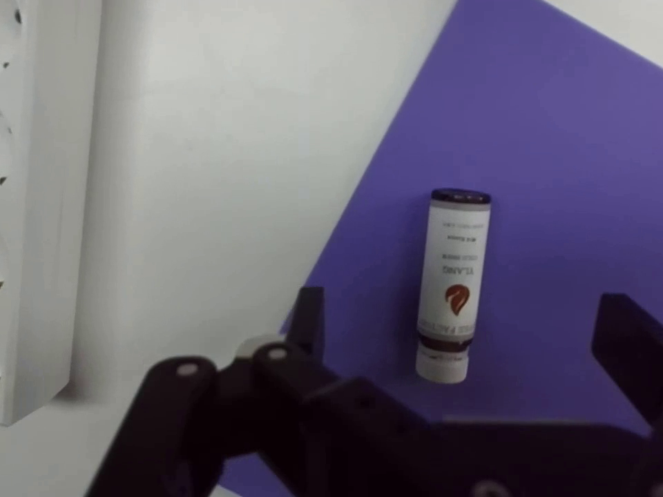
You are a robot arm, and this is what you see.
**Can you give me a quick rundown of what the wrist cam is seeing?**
The open gripper is over a flat purple sheet on a white surface, with a small labelled cylinder lying between its fingers. A white object with a straight edge and dark markings runs along the left side.

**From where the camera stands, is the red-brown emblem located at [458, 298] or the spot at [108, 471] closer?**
The spot at [108, 471], it seems.

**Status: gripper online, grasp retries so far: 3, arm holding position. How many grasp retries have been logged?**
3 grasp retries have been logged so far.

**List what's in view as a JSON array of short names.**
["labelled cylinder with dark cap", "purple sheet", "white surface", "white straight-edged object", "black gripper fingers"]

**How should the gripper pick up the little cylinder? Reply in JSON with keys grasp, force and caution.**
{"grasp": "close the fingers across the narrow sides, near the middle of the body", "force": "light", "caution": "it is round and could roll or slip, so centre it before closing"}

